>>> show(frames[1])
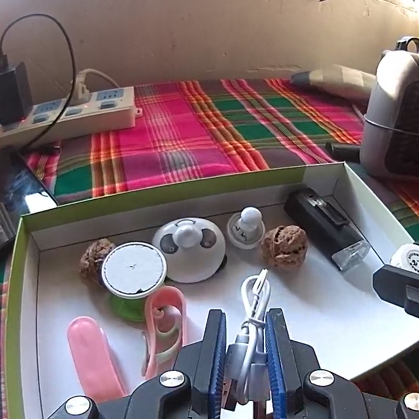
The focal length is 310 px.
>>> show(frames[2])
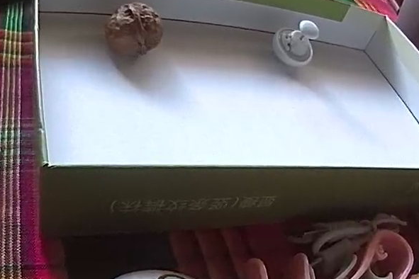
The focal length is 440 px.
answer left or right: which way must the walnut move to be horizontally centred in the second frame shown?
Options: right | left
right
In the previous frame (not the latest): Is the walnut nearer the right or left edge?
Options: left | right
right
